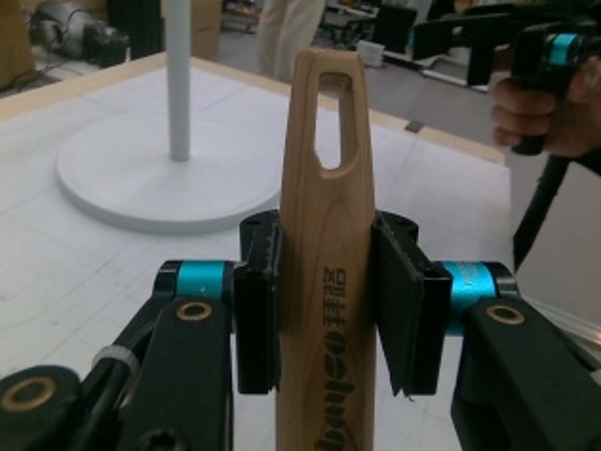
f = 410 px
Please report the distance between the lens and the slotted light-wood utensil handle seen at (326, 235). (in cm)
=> About 8.1 cm from the camera.
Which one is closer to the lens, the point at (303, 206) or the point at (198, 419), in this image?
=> Looks like the point at (198, 419).
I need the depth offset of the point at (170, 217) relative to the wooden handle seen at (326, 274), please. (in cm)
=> Around 22.6 cm deeper.
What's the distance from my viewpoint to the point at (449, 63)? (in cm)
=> 373.7 cm or so.
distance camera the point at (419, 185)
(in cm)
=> About 44.4 cm from the camera.
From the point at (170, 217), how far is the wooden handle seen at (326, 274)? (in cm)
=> That's roughly 24.9 cm.
